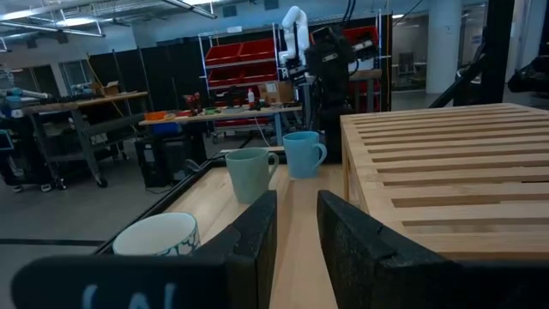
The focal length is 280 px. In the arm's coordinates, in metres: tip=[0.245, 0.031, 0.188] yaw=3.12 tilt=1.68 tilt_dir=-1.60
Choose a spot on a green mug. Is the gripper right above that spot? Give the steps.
Green mug: at (249, 174)
Going straight down, the gripper lands at: (308, 283)
Offset right in the picture ≈ -0.078 m
Offset up in the picture ≈ 0.423 m
Picture right, in the arm's axes = (cos(yaw), sin(yaw)) = (cos(3.12), sin(3.12)) = (-1.000, 0.022)
Picture up, in the arm's axes = (-sin(yaw), cos(yaw)) = (-0.022, -1.000)
Move = offset right × picture right + offset up × picture up = -0.078 × (-1.000, 0.022) + 0.423 × (-0.022, -1.000) = (0.069, -0.425) m
Goal = tip + move = (0.245, 0.031) + (0.069, -0.425) = (0.314, -0.394) m
Length of the move = √(0.069² + (-0.425)²) = 0.431 m
Lined up (within 0.02 m)? 0.431 ≥ 0.02, so no
